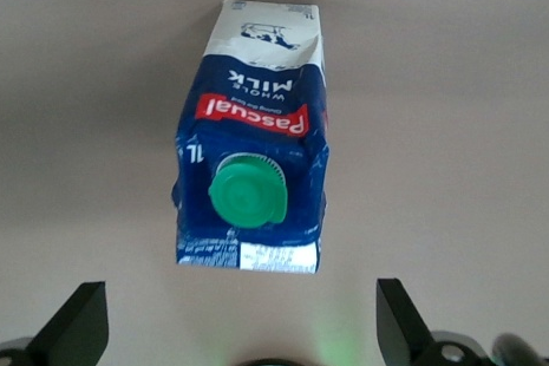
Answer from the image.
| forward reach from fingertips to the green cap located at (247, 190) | 4.0 centimeters |
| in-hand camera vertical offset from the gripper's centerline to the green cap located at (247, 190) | 2.5 centimeters up |
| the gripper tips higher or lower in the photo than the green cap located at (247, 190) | lower |
